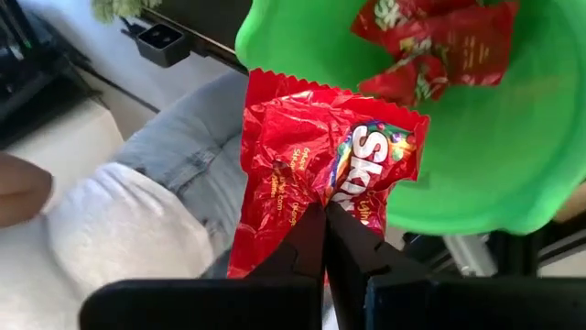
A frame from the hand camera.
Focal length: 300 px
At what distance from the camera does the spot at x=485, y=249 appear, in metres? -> 0.272 m
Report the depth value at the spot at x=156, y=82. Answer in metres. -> 1.995 m
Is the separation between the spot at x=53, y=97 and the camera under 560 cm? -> yep
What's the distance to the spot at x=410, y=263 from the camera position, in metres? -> 0.063 m
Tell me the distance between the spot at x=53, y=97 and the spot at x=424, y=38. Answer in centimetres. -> 323.6 cm
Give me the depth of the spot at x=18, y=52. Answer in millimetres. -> 2428 mm
